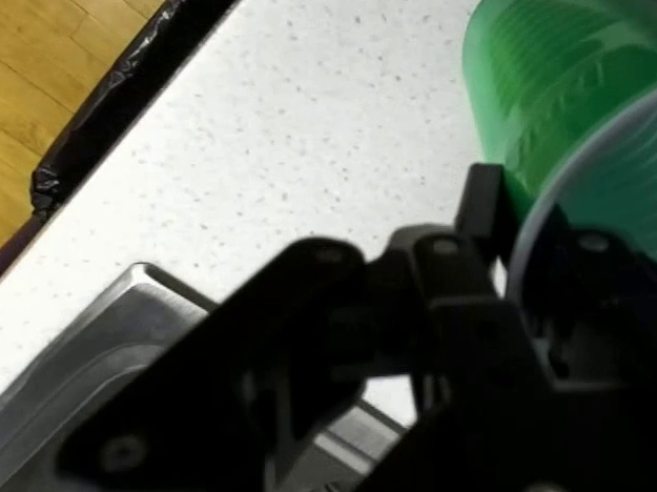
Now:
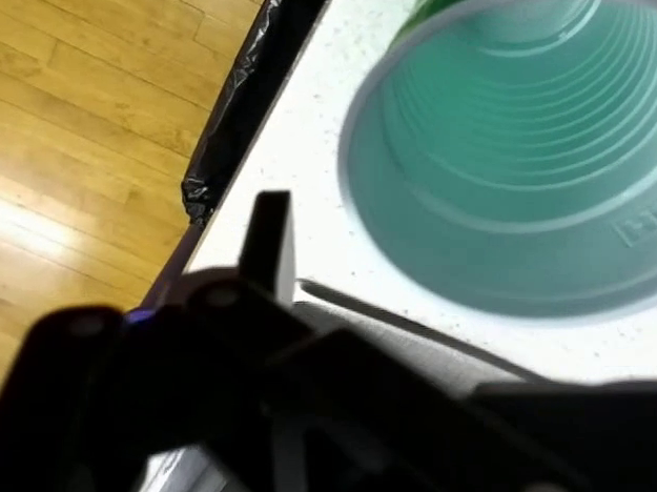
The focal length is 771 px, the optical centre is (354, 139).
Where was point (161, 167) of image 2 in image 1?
[6, 159]
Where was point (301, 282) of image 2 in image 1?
[144, 265]
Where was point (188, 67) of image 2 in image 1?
[59, 63]
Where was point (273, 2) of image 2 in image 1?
[165, 15]
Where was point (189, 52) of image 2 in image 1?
[64, 48]
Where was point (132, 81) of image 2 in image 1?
out of view
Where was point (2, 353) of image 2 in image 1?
out of view
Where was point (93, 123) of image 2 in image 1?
out of view
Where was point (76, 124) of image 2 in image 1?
out of view
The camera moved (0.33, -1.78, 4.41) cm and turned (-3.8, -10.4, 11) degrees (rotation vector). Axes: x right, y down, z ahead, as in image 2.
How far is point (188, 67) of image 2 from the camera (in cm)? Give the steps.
Same point in image 1: (59, 63)
Lens distortion: small
With the camera's turn undone = (59, 63) rotated by (3.8, 10.4, -11) degrees = (195, 59)
Disparity in y = 59 - 67 = -8 px, too small to triangulate
Estimated depth ~ 125.1 cm
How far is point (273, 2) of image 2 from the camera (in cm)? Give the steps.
Same point in image 1: (165, 15)
Lens distortion: small
With the camera's turn undone = (165, 15) rotated by (3.8, 10.4, -11) degrees = (282, -9)
Disparity in y = -9 - 2 = -11 px
Pixels from centre = -9 - 139 = -148 px
Depth = (focal length * move down - pixels from centre * move ahead) / disparity = (771 * (-1.78) - (-148) * 4.41) / (-11) = (-1372.38 - (-652.68)) / (-11) = -719.7 / (-11) = 65.4 cm
